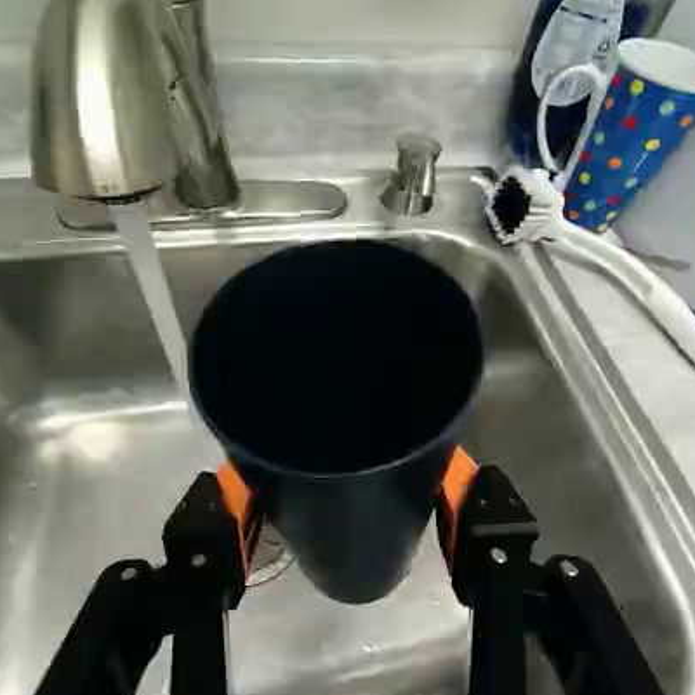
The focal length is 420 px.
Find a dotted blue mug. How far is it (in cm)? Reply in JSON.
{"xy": [662, 89], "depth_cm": 29.8}
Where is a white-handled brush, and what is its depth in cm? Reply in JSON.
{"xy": [523, 204], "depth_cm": 36.8}
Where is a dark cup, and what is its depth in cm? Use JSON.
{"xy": [337, 350], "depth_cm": 16.5}
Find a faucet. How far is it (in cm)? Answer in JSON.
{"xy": [125, 115], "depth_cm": 13.7}
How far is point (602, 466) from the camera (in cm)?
29.6
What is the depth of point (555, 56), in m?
0.365
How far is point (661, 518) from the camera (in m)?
0.271
